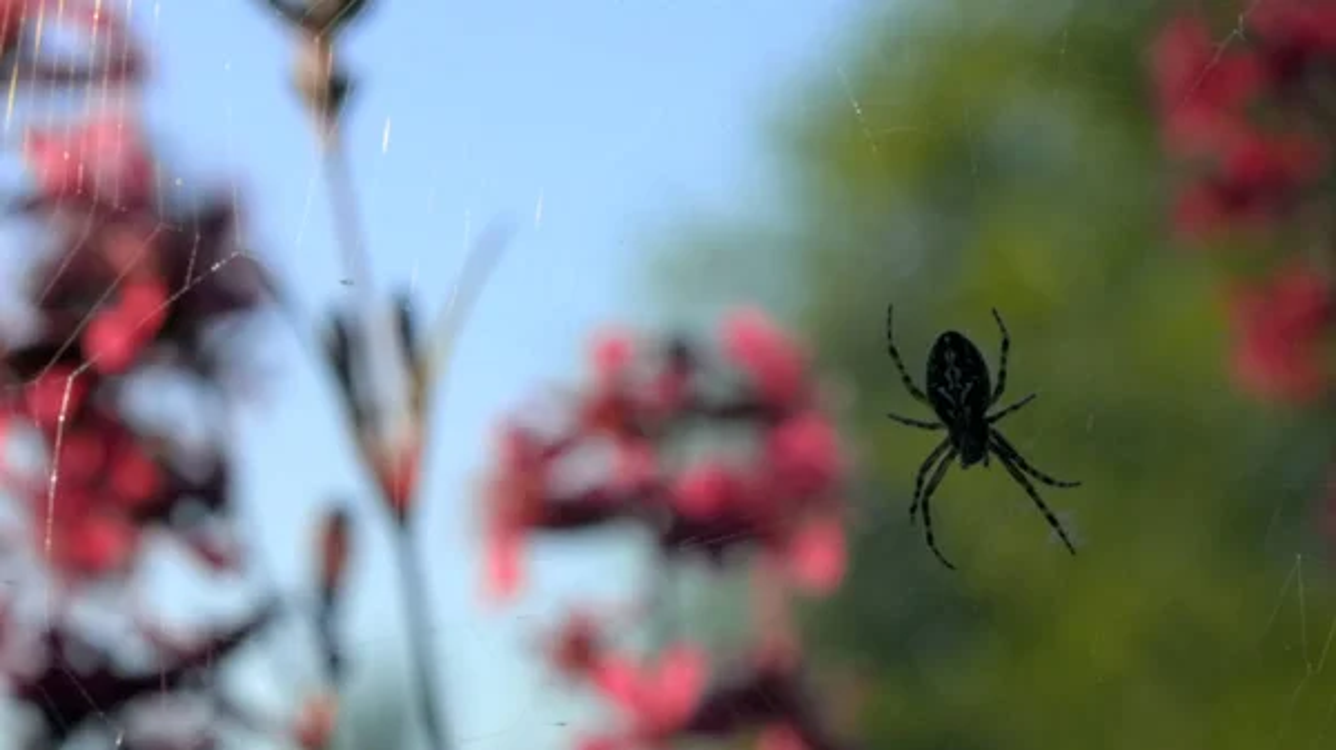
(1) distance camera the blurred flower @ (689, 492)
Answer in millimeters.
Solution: 500 millimeters
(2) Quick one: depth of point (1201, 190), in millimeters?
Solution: 603 millimeters
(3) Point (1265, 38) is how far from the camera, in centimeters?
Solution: 58.0 centimeters
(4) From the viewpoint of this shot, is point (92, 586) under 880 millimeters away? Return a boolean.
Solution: true
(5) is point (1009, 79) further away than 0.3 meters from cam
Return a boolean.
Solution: true
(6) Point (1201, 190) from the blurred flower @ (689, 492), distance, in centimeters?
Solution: 15.8 centimeters
